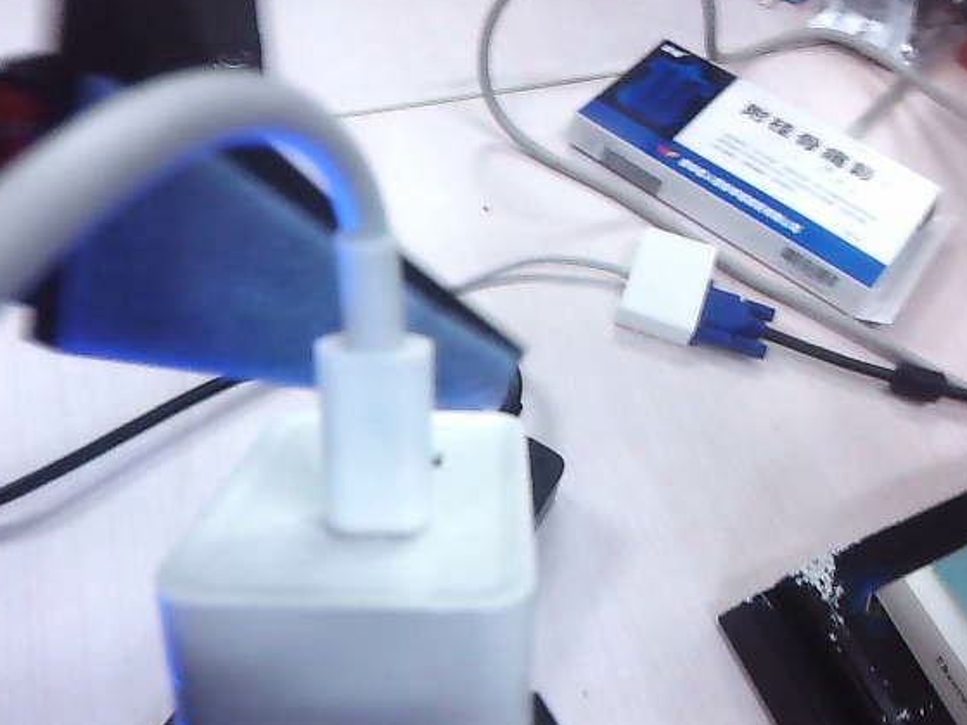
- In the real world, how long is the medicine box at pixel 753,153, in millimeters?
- around 201 mm
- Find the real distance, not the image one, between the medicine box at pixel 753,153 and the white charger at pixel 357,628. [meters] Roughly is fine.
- around 0.45 m
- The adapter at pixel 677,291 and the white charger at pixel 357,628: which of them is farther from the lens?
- the adapter
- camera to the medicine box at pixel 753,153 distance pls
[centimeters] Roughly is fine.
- around 45 cm
